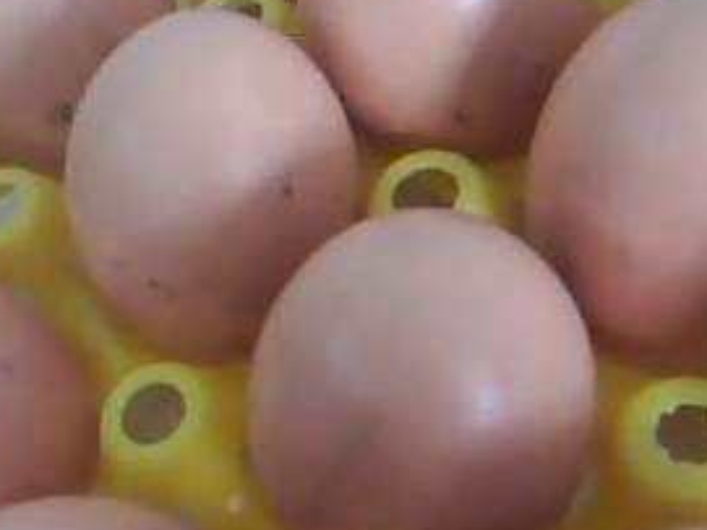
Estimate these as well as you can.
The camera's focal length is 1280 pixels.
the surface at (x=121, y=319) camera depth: 18.3cm.
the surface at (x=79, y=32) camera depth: 19.7cm.
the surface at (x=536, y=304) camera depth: 14.4cm.
